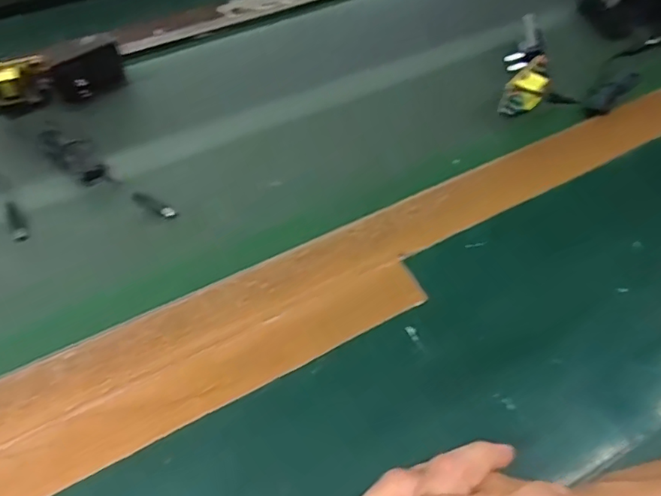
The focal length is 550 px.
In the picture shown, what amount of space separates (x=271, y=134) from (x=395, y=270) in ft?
0.716

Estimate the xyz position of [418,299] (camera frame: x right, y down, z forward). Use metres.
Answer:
(0.066, 0.039, 0.419)

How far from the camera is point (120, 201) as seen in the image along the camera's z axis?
46.0 centimetres

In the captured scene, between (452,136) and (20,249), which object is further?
(452,136)

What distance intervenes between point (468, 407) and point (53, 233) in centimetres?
34.4

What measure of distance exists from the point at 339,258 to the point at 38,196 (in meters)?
0.255

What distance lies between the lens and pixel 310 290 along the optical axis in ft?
1.374

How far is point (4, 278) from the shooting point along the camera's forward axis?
42.3 centimetres

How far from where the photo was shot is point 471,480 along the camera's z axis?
0.275m

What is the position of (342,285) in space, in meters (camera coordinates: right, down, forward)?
(0.009, 0.029, 0.422)

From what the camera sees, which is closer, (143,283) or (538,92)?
(143,283)

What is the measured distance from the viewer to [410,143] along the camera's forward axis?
532 millimetres

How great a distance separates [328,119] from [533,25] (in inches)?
9.20

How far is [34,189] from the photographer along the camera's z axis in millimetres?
460

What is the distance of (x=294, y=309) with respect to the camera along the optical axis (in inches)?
16.20

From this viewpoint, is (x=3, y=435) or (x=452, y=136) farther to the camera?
(x=452, y=136)

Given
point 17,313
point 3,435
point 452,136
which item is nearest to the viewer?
point 3,435

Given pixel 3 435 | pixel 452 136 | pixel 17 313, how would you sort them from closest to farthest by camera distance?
pixel 3 435 → pixel 17 313 → pixel 452 136

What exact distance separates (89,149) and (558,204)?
17.34 inches

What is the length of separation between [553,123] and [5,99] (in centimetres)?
50.7

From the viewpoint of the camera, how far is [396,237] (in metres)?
0.439

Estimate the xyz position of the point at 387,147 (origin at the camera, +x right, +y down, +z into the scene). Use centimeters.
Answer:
(5.6, -9.8, 53.9)

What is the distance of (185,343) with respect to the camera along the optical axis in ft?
1.266
